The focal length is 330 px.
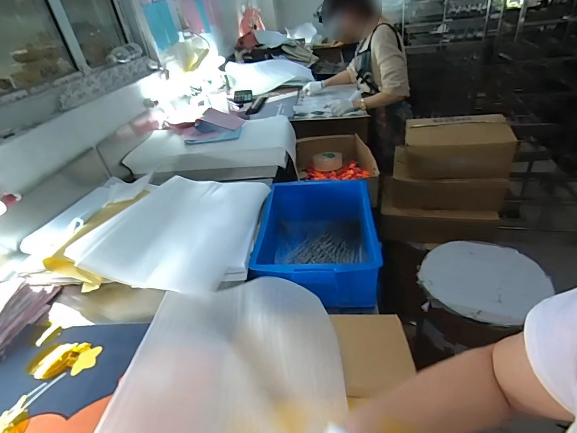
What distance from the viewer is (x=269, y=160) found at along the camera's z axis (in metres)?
1.219

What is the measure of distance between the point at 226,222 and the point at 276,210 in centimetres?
25.1

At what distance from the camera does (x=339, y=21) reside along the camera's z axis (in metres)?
1.587

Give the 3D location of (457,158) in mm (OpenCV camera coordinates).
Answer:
(636, -217, 1234)

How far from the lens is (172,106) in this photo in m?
1.707

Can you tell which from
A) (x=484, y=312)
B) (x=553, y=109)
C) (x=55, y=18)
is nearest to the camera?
(x=484, y=312)

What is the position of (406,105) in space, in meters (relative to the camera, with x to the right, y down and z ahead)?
(0.592, -0.553, 1.643)

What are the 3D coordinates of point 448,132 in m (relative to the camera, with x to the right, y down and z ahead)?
(0.618, -0.323, 1.261)

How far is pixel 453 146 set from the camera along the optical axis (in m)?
1.212

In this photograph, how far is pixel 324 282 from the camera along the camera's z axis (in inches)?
29.41

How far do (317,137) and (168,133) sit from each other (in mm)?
645

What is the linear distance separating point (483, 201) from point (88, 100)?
5.457 feet

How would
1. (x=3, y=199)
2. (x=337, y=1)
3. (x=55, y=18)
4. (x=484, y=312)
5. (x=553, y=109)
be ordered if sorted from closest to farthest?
1. (x=3, y=199)
2. (x=484, y=312)
3. (x=55, y=18)
4. (x=337, y=1)
5. (x=553, y=109)

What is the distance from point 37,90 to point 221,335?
0.925 metres

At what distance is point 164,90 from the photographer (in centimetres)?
163.7

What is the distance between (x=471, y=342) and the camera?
0.981 m

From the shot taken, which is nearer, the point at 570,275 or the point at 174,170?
the point at 174,170

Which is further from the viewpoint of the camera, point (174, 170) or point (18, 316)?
point (174, 170)

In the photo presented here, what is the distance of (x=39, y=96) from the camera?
0.974 m

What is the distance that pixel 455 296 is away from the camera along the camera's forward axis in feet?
3.393

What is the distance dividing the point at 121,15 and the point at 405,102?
132.8 cm

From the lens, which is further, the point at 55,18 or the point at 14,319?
the point at 55,18

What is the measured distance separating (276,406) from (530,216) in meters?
2.004
